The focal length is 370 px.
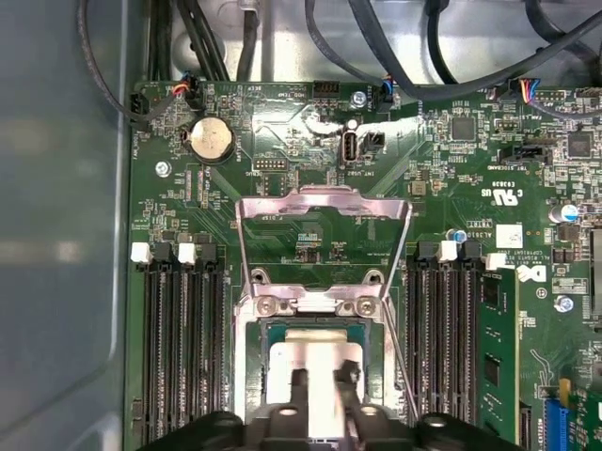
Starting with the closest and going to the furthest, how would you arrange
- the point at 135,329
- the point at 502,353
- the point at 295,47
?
the point at 502,353, the point at 135,329, the point at 295,47

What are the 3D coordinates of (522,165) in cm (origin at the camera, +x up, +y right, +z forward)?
(3.2, 11.1, 18.4)

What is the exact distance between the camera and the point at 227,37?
0.666 ft

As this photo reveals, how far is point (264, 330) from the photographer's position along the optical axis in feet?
0.57

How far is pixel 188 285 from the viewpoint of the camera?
0.18 m

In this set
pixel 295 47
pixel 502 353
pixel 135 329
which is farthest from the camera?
pixel 295 47

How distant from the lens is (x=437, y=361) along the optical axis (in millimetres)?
177

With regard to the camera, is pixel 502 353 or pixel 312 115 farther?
pixel 312 115

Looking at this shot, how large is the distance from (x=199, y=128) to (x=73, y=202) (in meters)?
0.07

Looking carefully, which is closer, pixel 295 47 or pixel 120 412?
pixel 120 412

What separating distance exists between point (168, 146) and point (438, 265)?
14.2cm

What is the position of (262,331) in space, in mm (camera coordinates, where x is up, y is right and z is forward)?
(-47, -17, 174)

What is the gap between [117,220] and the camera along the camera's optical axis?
6.87 inches

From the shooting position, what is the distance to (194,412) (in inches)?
6.93

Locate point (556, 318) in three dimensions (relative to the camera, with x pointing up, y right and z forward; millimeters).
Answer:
(-43, 126, 182)

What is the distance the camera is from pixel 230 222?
18.2cm

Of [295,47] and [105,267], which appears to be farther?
[295,47]

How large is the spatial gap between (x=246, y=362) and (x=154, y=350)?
44 mm

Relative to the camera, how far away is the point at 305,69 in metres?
0.20

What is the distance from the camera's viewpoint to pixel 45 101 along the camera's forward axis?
126mm

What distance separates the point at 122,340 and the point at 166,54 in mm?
150

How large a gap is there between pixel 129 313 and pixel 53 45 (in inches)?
4.54

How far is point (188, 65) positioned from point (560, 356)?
0.24 m
